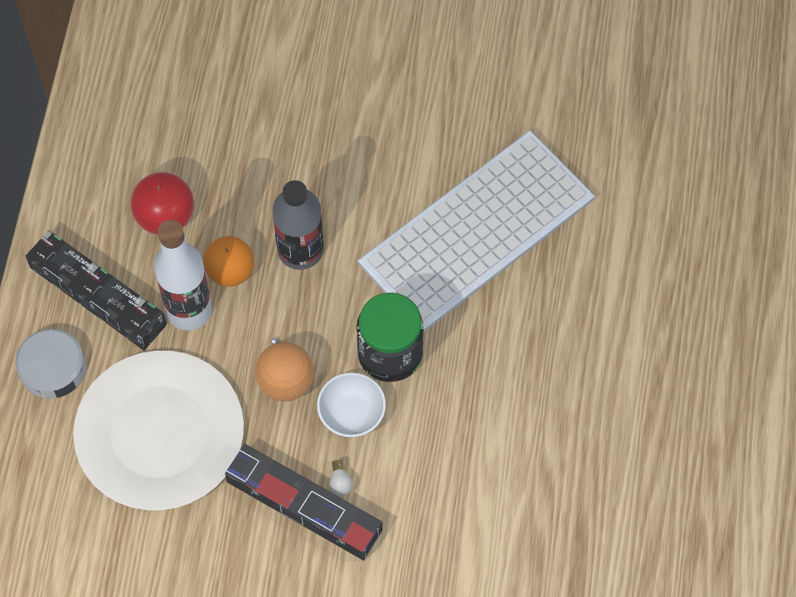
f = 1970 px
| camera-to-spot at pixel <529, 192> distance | 8.6 ft. |
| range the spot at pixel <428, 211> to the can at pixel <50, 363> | 1.7 ft. |
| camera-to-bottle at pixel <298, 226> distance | 8.1 ft. |
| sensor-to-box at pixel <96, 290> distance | 8.3 ft. |
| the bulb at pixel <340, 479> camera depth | 8.0 ft. |
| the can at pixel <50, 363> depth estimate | 8.2 ft. |
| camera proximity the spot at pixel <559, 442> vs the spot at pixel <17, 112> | The spot at pixel <559, 442>. |
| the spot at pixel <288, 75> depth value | 8.8 ft. |
